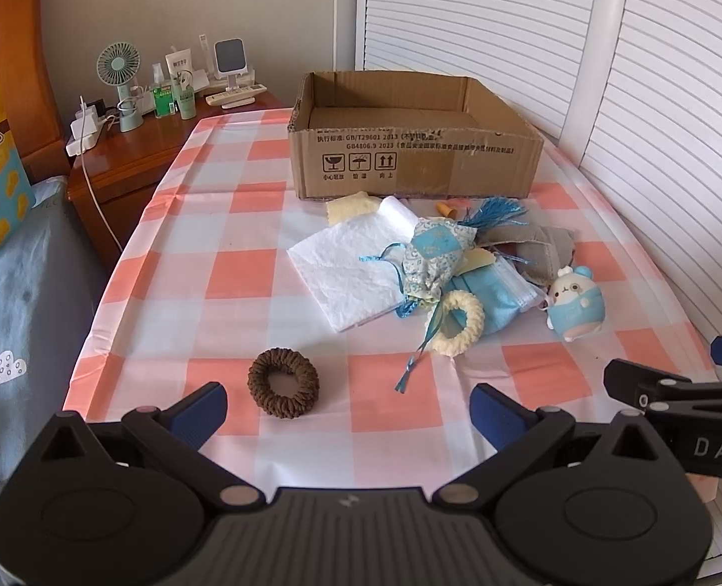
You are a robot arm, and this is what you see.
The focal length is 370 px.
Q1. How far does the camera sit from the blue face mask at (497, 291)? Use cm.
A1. 26.3 cm

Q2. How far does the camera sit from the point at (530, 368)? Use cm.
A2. 24.1 cm

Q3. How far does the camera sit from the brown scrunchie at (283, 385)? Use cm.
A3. 22.8 cm

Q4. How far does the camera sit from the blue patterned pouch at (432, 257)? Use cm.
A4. 26.0 cm

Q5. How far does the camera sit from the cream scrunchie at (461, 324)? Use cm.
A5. 24.6 cm

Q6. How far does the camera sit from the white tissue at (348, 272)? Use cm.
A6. 29.3 cm

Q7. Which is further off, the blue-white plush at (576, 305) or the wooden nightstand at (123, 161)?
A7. The wooden nightstand

